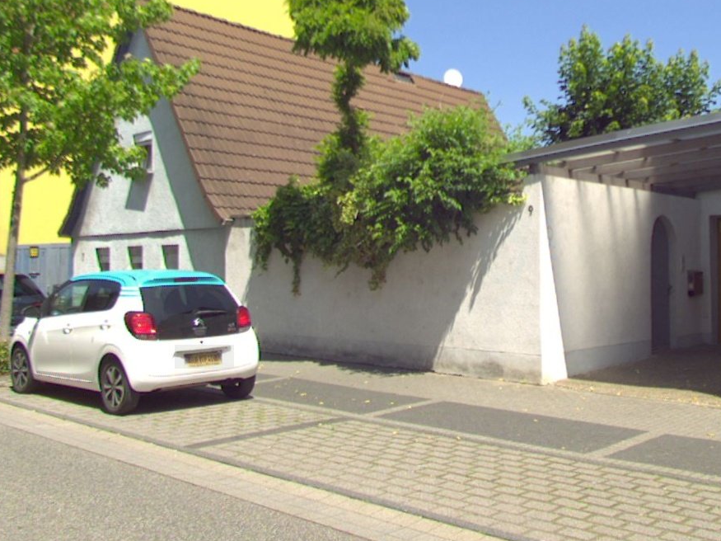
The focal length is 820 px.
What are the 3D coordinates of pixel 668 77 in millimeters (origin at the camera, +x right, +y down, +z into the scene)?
(5913, -3589, 15123)

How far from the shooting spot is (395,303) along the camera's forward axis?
11.9 meters

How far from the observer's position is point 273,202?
518 inches

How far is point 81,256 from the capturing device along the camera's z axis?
19.3 metres

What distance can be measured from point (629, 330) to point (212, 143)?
342 inches

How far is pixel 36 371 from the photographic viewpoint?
10.1 metres

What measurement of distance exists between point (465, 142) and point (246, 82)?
8.50m

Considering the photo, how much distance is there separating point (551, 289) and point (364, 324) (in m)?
3.31

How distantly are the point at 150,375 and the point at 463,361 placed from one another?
4221mm

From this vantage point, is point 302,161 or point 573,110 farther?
point 302,161

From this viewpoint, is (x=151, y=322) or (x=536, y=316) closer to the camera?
(x=151, y=322)

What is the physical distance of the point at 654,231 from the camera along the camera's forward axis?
1208 cm

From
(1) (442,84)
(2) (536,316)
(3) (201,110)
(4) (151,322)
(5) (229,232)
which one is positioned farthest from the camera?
(1) (442,84)

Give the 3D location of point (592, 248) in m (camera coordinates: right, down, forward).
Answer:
(3.15, -0.28, 10.83)

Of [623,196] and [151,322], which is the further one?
[623,196]

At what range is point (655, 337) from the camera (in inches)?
477

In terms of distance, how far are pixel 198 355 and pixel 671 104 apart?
1100 cm

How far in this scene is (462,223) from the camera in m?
10.8

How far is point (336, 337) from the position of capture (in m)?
12.9

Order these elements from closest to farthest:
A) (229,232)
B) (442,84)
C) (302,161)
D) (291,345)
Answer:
(291,345), (229,232), (302,161), (442,84)

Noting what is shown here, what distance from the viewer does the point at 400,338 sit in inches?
467

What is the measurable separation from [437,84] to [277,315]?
11.9m

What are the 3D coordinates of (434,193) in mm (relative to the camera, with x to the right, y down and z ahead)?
(939, -946, 10278)
